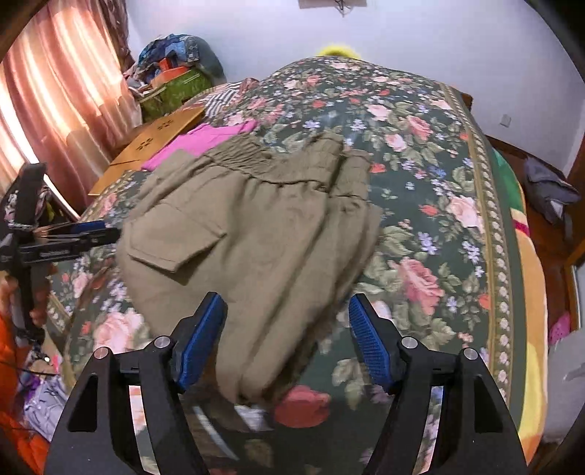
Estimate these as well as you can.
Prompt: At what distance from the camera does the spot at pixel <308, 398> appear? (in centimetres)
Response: 9.3 centimetres.

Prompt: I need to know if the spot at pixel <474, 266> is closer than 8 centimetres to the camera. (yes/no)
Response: No.

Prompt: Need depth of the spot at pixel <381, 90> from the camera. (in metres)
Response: 0.381 metres.

